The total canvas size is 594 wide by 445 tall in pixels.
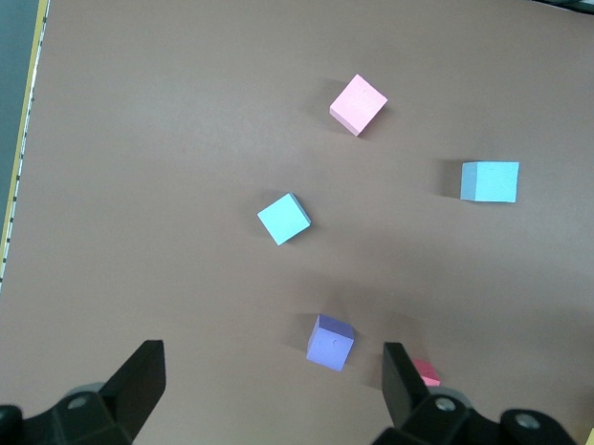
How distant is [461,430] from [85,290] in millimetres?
733

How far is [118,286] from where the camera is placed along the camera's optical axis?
67.6cm

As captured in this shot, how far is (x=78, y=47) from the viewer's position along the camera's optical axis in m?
0.632

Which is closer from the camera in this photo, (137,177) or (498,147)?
(498,147)

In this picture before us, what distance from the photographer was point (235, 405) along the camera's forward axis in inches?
26.97

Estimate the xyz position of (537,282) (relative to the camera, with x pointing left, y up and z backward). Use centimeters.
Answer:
(-40.5, -10.1, -62.1)

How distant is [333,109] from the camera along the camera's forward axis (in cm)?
55.8

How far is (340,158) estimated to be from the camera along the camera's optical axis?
24.48 inches

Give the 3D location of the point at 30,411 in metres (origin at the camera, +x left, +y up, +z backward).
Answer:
(0.522, -0.369, -0.718)

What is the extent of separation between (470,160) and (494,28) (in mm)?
210

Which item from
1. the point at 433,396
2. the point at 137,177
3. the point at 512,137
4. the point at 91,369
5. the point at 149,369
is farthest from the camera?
the point at 91,369

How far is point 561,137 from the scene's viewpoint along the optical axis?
59.3cm

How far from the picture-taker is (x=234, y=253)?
25.70 inches

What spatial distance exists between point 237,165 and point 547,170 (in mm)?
512

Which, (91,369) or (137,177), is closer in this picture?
(137,177)

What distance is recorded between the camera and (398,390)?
12.7 cm

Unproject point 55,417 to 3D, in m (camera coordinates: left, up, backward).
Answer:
(0.065, -0.053, -0.099)

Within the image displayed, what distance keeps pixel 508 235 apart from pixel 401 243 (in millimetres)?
177

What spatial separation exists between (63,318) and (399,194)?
656mm

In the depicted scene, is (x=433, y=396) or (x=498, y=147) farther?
(x=498, y=147)

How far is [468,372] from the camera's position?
64.7cm

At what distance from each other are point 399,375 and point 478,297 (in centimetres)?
58.1

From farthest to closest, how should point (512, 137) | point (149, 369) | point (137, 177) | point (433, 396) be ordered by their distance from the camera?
point (137, 177)
point (512, 137)
point (149, 369)
point (433, 396)
